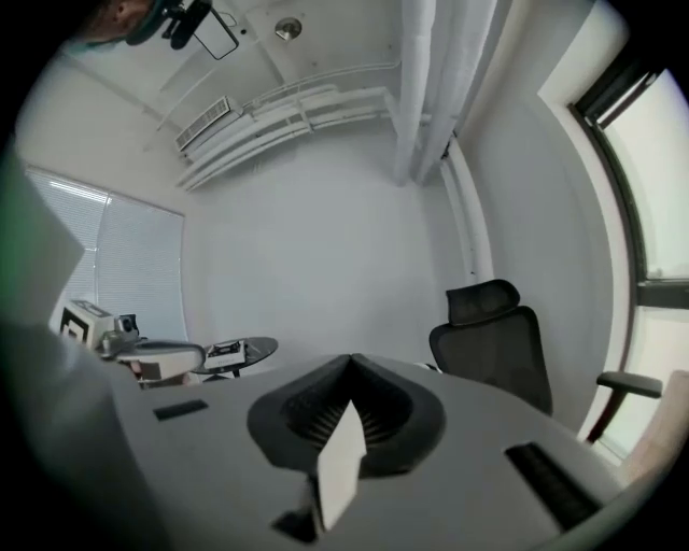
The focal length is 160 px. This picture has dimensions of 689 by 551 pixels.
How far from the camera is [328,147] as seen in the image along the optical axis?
1.595 meters

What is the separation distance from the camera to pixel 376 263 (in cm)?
144.3

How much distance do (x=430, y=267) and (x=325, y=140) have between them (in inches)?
72.85

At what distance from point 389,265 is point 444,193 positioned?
91.2 cm

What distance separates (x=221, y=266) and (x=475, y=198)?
103.46 inches

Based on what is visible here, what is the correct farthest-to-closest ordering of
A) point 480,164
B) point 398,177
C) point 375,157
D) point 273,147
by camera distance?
point 273,147
point 375,157
point 398,177
point 480,164

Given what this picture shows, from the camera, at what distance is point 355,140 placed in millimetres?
1543

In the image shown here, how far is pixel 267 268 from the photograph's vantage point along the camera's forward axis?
1.632 meters

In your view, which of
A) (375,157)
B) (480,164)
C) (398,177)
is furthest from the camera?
(375,157)

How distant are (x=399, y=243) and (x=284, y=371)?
4.804 ft

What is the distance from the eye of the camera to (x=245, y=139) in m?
1.364

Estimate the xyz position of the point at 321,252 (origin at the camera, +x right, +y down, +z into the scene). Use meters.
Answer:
(-0.263, -0.204, 1.536)

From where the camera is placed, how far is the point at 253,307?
1.644 metres

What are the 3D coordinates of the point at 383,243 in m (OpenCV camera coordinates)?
(0.317, -0.271, 1.441)

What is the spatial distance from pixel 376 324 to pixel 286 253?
1.121m

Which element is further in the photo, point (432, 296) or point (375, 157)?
point (375, 157)

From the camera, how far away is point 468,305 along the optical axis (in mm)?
580

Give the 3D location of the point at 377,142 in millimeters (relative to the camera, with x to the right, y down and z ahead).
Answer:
(315, -1452, 1499)

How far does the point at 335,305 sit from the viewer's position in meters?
1.488

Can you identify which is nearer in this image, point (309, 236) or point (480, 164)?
point (480, 164)

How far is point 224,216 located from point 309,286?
5.237 feet

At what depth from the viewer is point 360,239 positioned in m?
1.479

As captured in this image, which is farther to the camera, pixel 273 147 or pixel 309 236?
pixel 273 147
